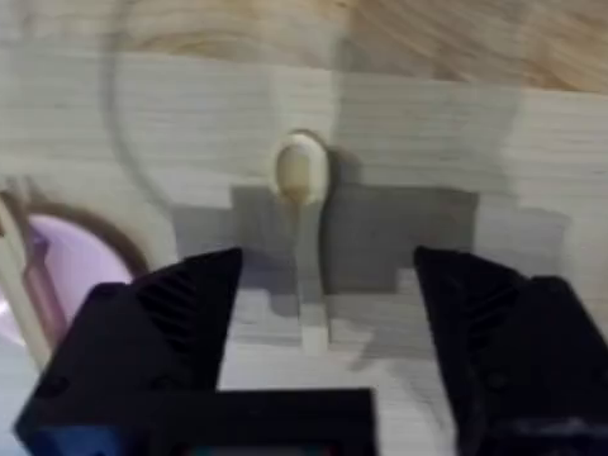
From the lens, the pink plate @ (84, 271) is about 21.6 cm away.
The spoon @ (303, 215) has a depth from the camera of 19.5 cm.
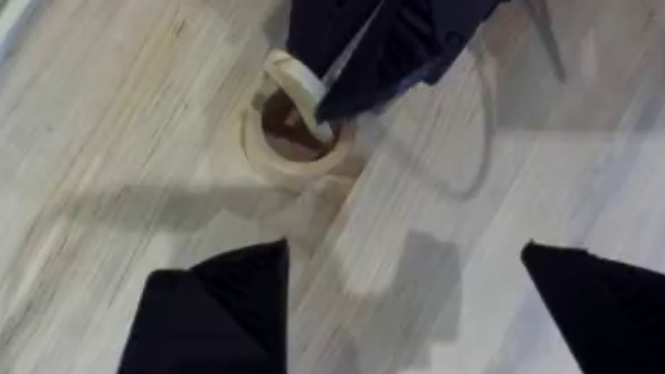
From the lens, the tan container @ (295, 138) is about 30.4 cm away.
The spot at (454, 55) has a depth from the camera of 22.7 cm.
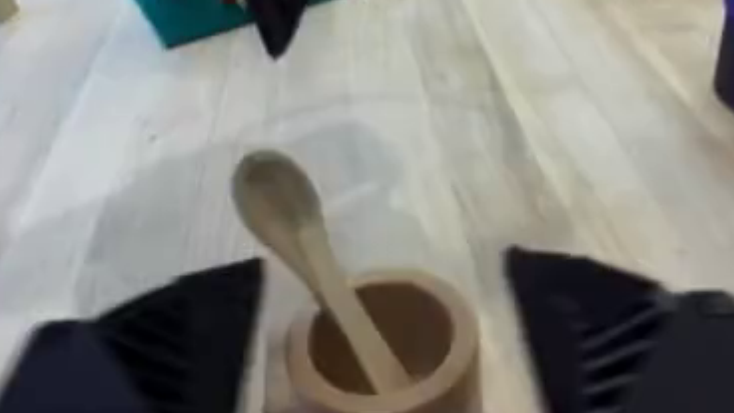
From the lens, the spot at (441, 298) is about 23.1 cm away.
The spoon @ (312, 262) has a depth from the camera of 23.0 cm.
